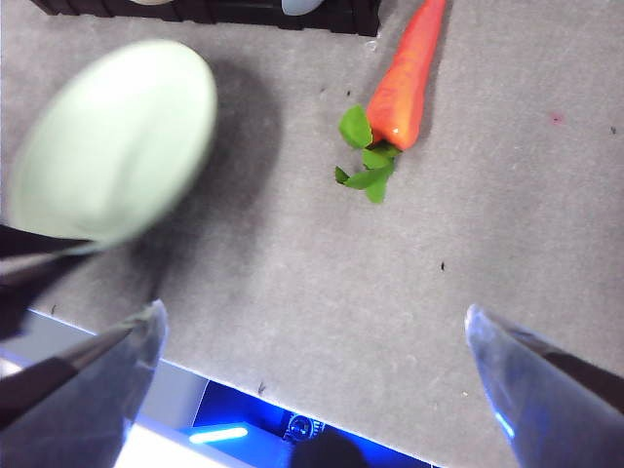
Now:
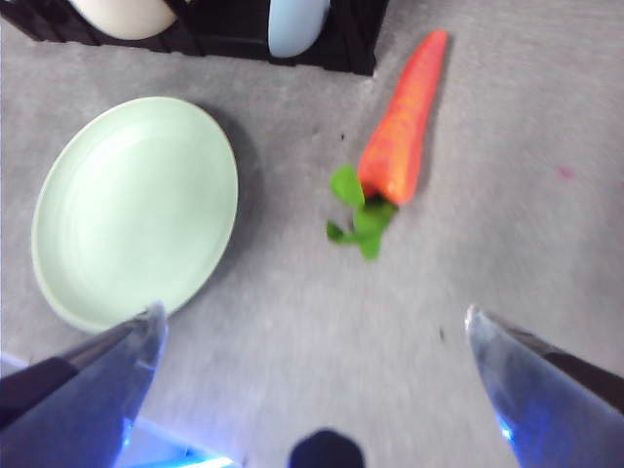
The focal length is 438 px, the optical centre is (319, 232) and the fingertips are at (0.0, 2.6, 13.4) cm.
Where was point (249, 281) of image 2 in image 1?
[262, 228]
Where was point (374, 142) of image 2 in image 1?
[379, 91]
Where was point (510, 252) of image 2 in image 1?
[505, 189]
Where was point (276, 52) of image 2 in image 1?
[288, 10]
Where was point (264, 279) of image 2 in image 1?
[277, 225]
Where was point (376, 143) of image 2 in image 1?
[381, 92]
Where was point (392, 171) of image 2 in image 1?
[396, 117]
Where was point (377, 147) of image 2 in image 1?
[382, 96]
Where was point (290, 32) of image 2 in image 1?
out of view
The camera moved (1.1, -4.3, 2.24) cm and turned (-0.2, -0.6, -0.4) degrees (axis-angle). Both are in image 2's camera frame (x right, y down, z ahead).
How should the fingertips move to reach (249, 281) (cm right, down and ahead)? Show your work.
Same point in image 1: (262, 228)
Lens distortion: small
With the camera's turn undone = (262, 228) rotated by (0.2, 0.6, 0.4) degrees = (267, 226)
Disparity in y = 226 - 281 = -55 px
Pixels from centre = 226 - 232 = -6 px
Depth = (focal length · move down - pixels from centre · move ahead) / disparity = (438 · (-4.3) - (-6) · 2.24) / (-55) = (-1883.4 - (-13.44)) / (-55) = -1869.96 / (-55) = 34.0 cm
Right of the camera = (x - centre x) · depth / focal length = (249 - 319) · 34.0 / 438 = -5.4 cm
Down from the camera = (y - centre y) · depth / focal length = (281 - 232) · 34.0 / 438 = 3.8 cm
From the fingertips = (right, down, depth) - fingertips = (-5.4, 3.8, 34.0) - (0.0, 2.6, 13.4) = (-5.4, 1.2, 20.6) cm
Between the fingers? no
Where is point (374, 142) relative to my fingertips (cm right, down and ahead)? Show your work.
Same point in image 1: (379, 91)
Lens distortion: small
With the camera's turn undone = (379, 91) rotated by (0.2, 0.6, 0.4) degrees = (385, 90)
Disparity in y = 90 - 142 = -52 px
Pixels from centre = 90 - 232 = -142 px
Depth = (focal length · move down - pixels from centre · move ahead) / disparity = (438 · (-4.3) - (-142) · 2.24) / (-52) = (-1883.4 - (-318.08)) / (-52) = -1565.32 / (-52) = 30.1 cm
Right of the camera = (x - centre x) · depth / focal length = (374 - 319) · 30.1 / 438 = 3.8 cm
Down from the camera = (y - centre y) · depth / focal length = (142 - 232) · 30.1 / 438 = -6.2 cm
From the fingertips = (right, down, depth) - fingertips = (3.8, -6.2, 30.1) - (0.0, 2.6, 13.4) = (3.8, -8.8, 16.7) cm
Between the fingers? no
